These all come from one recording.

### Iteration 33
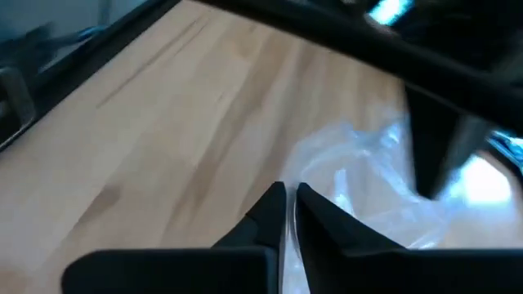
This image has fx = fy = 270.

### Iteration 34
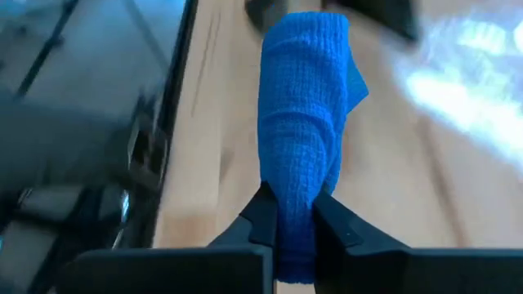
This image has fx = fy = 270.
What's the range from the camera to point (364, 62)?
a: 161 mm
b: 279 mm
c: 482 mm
b: 279 mm
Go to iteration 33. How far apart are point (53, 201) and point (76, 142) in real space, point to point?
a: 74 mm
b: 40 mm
b: 40 mm
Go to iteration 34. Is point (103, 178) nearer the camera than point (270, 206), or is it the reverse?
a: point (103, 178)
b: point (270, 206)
b: point (270, 206)
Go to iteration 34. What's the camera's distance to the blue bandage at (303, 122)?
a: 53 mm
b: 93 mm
b: 93 mm
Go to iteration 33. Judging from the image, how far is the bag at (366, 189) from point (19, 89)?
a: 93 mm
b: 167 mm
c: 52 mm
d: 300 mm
d: 300 mm
